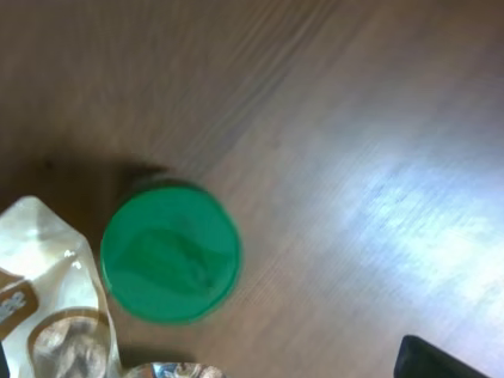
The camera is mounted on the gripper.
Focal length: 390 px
- If a cloth is pulled across the picture starting from the right edge, which gets covered first: the crinkled pouch or the green-lidded jar?
= the green-lidded jar
- If we want the crinkled pouch and the green-lidded jar less likely to touch, which way should the green-lidded jar be nudged sideways in the picture, left or right?
= right
